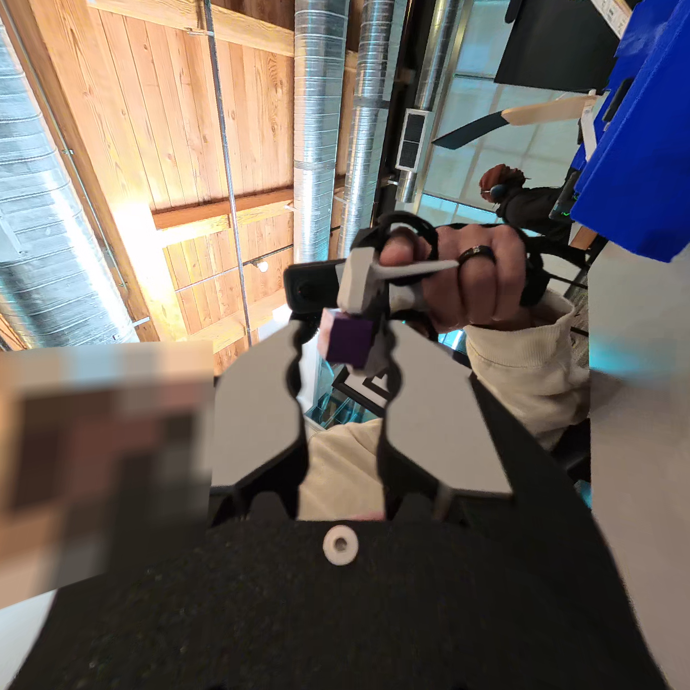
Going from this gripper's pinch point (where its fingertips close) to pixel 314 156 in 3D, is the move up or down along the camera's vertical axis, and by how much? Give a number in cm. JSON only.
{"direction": "up", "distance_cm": 173.2}

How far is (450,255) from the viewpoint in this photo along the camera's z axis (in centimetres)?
19.9

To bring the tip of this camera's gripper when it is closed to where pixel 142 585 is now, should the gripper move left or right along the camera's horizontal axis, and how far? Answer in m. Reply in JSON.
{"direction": "left", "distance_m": 0.030}

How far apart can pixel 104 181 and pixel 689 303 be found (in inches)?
89.22

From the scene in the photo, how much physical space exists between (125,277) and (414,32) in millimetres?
4522

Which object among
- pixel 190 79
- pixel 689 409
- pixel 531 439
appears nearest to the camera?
pixel 531 439

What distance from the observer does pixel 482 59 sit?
3.836 m

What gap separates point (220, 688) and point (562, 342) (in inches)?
12.84

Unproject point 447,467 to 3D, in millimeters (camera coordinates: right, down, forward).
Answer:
(23, 28, 66)

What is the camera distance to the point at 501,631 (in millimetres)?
41

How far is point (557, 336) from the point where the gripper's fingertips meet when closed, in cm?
22.5

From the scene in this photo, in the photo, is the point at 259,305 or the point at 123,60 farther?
the point at 259,305

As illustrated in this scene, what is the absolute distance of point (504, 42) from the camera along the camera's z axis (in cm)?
363.8

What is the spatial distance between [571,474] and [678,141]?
0.316m

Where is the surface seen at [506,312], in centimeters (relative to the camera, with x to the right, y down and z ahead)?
(11.2, -2.3, 20.1)

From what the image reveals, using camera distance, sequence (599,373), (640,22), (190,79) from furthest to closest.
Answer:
(190,79)
(640,22)
(599,373)

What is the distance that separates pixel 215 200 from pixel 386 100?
2.021 metres

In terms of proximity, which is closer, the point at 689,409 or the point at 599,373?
the point at 689,409

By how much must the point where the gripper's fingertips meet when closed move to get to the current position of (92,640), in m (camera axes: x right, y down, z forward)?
(-0.034, 0.050, -0.104)

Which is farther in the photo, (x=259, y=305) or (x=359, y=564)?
(x=259, y=305)

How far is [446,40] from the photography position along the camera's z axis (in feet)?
11.080

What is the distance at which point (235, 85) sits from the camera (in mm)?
2408

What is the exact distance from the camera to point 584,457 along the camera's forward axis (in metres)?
0.315

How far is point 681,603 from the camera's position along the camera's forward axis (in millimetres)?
120

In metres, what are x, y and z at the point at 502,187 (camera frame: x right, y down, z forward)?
(1.086, -1.088, 1.999)

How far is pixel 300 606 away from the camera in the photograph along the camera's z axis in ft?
0.139

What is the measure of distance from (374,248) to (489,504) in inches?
5.48
